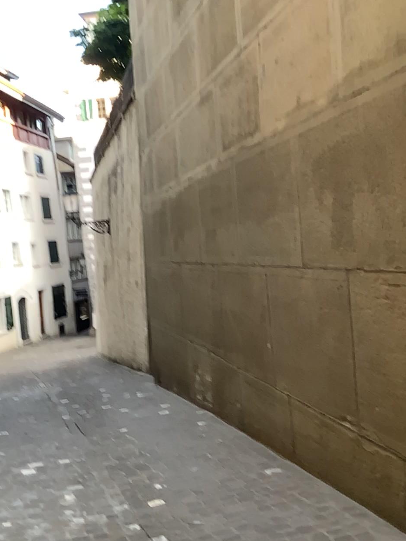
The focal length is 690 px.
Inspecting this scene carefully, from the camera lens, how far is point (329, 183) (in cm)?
396

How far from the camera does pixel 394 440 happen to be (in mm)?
3474

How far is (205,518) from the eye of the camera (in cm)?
396

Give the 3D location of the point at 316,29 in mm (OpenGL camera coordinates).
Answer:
(645, 1371, -3931)

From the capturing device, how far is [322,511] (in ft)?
12.6

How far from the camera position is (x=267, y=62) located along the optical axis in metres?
4.76

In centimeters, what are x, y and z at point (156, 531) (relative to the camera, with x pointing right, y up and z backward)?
(-25, -142, -383)

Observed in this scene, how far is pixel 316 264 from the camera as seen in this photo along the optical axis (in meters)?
4.24

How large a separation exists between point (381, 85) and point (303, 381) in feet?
6.88

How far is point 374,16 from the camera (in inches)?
129

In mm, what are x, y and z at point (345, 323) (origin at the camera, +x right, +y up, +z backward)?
(792, -291, -3908)

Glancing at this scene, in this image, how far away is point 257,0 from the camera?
4836 mm

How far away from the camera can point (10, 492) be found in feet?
15.5
